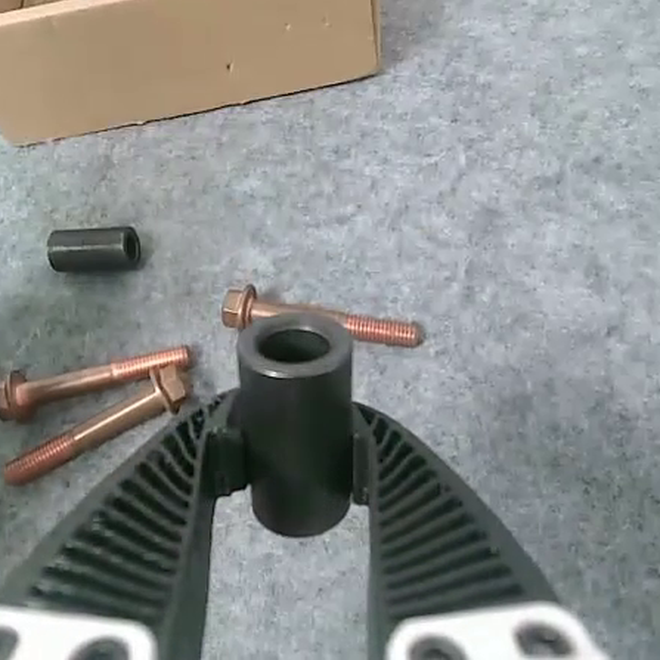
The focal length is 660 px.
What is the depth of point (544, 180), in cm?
28.1
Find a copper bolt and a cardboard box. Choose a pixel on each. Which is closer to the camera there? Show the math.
Copper bolt: pixel (242, 306), depth ≈ 25.3 cm
Cardboard box: pixel (213, 28), depth ≈ 28.3 cm
Comparison: 25.3 < 28.3
Answer: copper bolt
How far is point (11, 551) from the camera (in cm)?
23.9
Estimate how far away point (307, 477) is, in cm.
11.8
